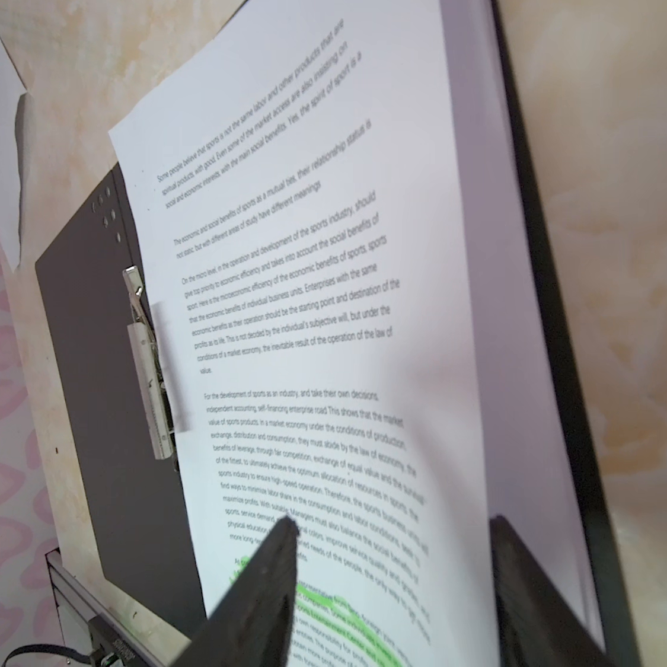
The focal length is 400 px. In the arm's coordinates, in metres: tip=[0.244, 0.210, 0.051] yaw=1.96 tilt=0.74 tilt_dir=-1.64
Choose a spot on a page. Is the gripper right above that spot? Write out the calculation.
Page: at (286, 152)
Going straight down, the gripper lands at: (461, 469)
Gap right in the picture ≈ -0.072 m
Gap up in the picture ≈ 0.096 m
Picture right, in the arm's axes = (cos(yaw), sin(yaw)) = (cos(1.96), sin(1.96)) = (-0.379, 0.925)
Picture up, in the arm's axes = (-sin(yaw), cos(yaw)) = (-0.925, -0.379)
Move = gap right × picture right + gap up × picture up = -0.072 × (-0.379, 0.925) + 0.096 × (-0.925, -0.379) = (-0.062, -0.103) m
New position = tip + move = (0.244, 0.210) + (-0.062, -0.103) = (0.182, 0.107) m
Length of the move = √((-0.062)² + (-0.103)²) = 0.120 m
Lined up (within 0.02 m)? 0.120 ≥ 0.02, so no
